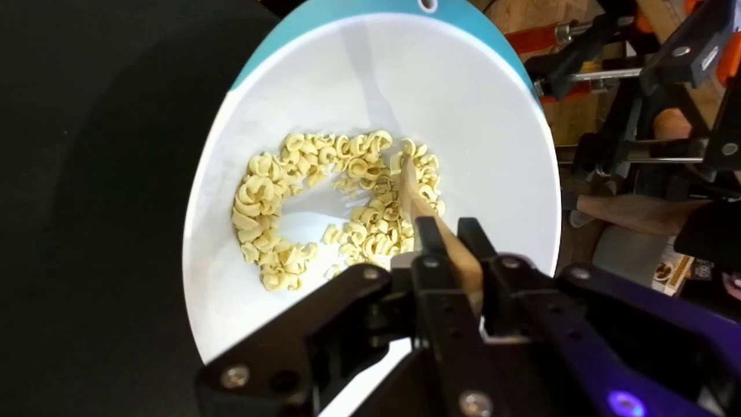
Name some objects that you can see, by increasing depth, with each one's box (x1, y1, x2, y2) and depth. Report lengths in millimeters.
1. orange clamp: [505, 24, 557, 54]; 389 mm
2. orange clamp: [540, 82, 592, 103]; 405 mm

